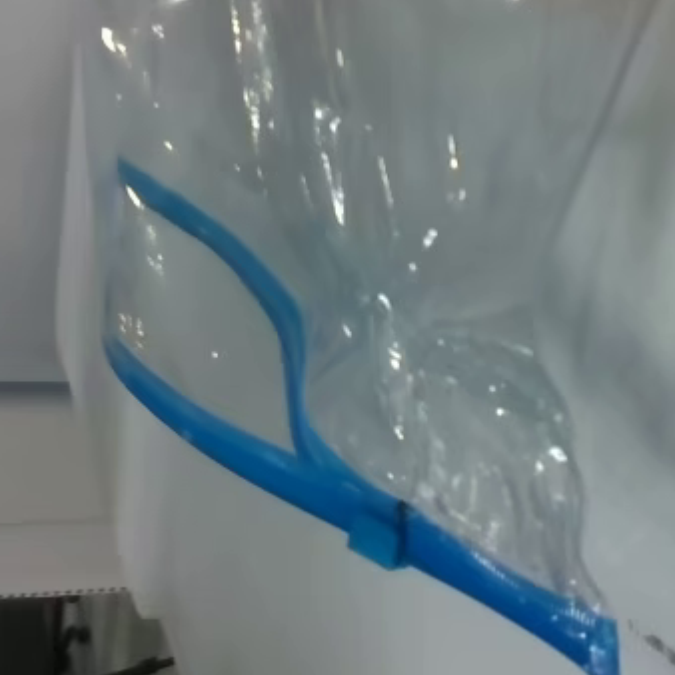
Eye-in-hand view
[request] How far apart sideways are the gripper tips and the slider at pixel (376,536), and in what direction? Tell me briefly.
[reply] 0.8 cm left.
